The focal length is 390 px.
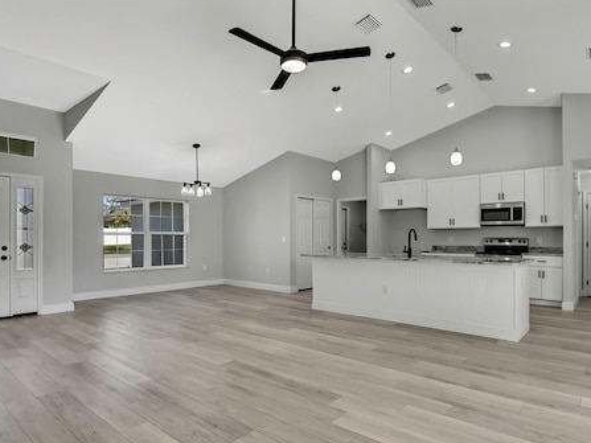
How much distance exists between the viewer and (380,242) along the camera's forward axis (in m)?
8.53

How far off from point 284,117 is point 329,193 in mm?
3003

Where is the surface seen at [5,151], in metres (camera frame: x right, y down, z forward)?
(-4.33, -1.04, 5.99)

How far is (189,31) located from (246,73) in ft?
3.54

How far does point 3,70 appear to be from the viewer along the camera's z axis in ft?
16.6

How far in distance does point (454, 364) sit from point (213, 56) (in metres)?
4.41

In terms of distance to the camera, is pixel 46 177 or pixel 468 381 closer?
pixel 468 381

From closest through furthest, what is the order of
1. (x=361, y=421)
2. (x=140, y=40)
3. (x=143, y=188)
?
(x=361, y=421)
(x=140, y=40)
(x=143, y=188)

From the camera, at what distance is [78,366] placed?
3.74m

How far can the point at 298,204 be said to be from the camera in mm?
8537

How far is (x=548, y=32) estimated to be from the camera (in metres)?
4.18

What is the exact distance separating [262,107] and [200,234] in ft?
13.3

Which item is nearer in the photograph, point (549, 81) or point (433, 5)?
point (433, 5)

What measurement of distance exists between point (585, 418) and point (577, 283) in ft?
17.8

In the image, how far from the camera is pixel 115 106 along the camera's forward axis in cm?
578

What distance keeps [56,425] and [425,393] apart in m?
2.63

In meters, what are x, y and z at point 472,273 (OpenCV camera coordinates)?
(2.19, 0.64, 4.70)

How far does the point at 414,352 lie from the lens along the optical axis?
4.00 meters

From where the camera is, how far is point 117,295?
791 centimetres

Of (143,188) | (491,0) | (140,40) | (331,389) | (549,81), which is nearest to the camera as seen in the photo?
(331,389)

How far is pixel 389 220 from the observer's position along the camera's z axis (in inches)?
347

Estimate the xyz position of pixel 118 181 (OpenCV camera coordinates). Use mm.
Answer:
(-3556, -793, 7966)

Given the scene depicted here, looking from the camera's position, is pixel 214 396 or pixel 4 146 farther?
pixel 4 146
